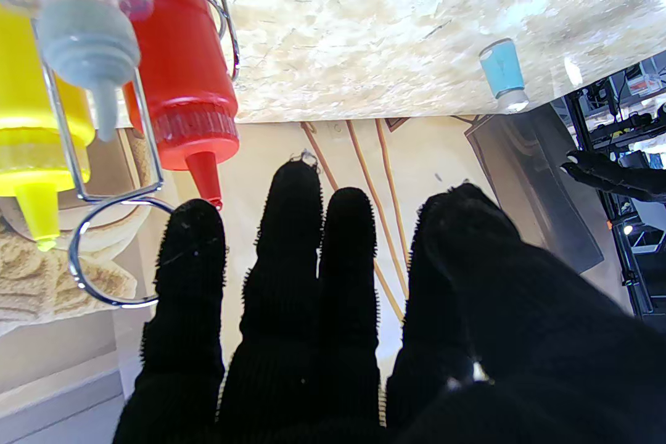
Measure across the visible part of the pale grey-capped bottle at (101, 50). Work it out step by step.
Real size ≈ 2.1 cm
Endpoints: (62, 78), (132, 28)
Apparent size = √((132 − 62)² + (78 − 28)²) = 86 px
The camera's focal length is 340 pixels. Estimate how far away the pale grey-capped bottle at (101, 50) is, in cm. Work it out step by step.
Depth = focal length × real size ÷ apparent size = 340 × 2.1 ÷ 86 = 8.3 cm
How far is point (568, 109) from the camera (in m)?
1.208
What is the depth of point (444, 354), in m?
0.098
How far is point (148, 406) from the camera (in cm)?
7.9
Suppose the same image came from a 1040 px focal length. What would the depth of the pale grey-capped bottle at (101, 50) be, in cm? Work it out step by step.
Depth = focal length × real size ÷ apparent size = 1040 × 2.1 ÷ 86 = 25.4 cm
